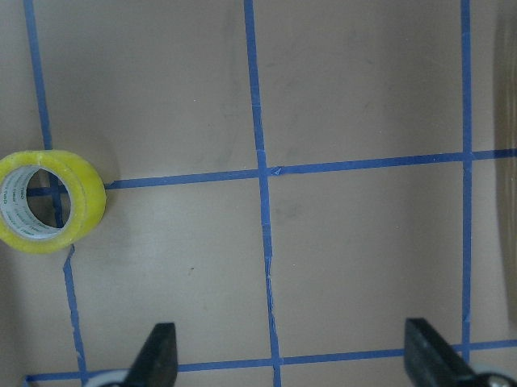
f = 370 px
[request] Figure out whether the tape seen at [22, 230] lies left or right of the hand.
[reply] Pretty sure it's left.
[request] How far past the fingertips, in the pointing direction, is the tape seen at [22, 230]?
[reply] Around 25.0cm forward.
